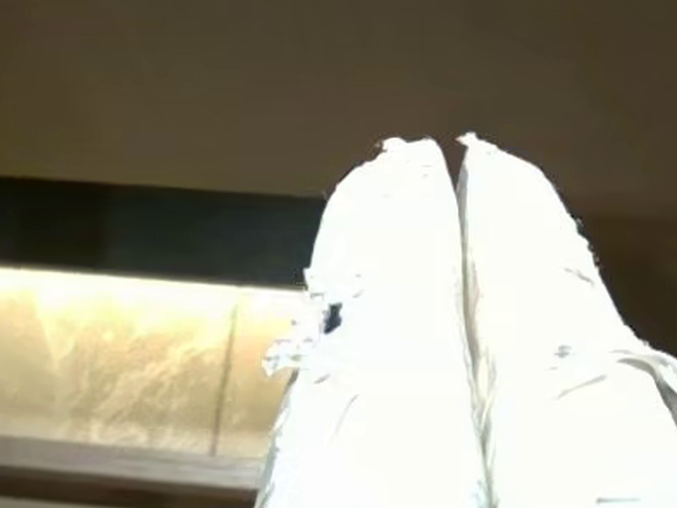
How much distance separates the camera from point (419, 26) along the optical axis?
42.9cm

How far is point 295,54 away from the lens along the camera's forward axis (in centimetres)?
46.6

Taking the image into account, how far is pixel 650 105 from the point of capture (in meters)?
0.483

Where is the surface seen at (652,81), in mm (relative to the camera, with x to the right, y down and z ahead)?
(130, -71, 459)

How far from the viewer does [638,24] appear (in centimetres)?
41.3

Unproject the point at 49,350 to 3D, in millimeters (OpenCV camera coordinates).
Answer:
(-225, 76, 881)

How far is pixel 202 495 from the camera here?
31.24 inches

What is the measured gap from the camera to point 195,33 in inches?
17.97

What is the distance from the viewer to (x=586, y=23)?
16.38 inches

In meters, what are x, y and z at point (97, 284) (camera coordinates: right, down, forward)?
(-0.190, 0.025, 0.890)

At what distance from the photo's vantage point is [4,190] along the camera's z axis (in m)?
0.916

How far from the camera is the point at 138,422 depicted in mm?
861
